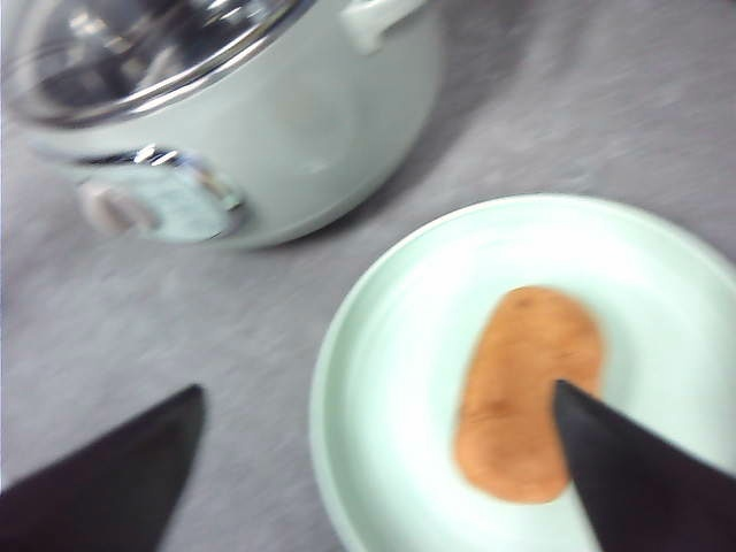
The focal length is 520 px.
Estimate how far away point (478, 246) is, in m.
0.278
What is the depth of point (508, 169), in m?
0.306
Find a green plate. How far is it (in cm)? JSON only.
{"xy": [658, 290], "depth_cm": 24.3}
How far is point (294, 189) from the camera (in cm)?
26.7
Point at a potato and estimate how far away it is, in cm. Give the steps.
Position in the image: (541, 338)
Edges: (495, 495), (562, 294)
Apparent span = √((562 − 495)² + (495 − 294)²) = 212 px
Actual span ≈ 8.5 cm
Distance = focal length × actual span ÷ apparent span = 520 × 8.5 ÷ 212 = 20.8 cm
